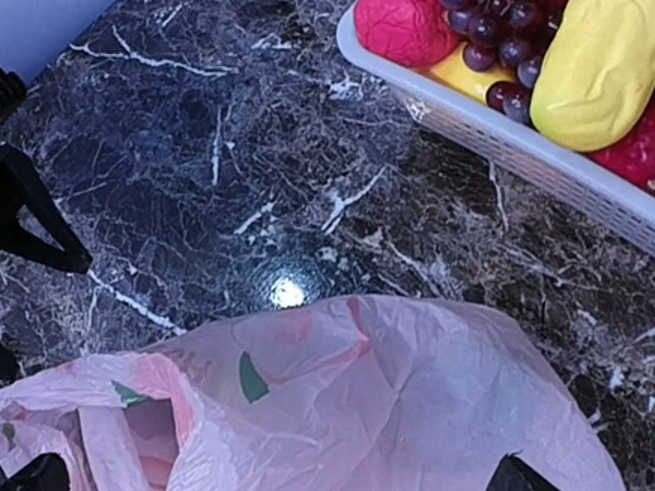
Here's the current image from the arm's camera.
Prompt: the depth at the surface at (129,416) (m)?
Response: That's 0.264 metres.

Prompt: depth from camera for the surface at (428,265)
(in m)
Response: 0.359 metres from the camera.

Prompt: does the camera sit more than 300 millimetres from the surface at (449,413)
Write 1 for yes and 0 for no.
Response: 0

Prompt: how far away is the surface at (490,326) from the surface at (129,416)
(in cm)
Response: Just about 20.9 centimetres.

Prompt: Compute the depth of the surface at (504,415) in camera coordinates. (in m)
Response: Close to 0.242 metres.

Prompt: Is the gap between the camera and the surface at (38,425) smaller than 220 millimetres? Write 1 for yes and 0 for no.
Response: 0

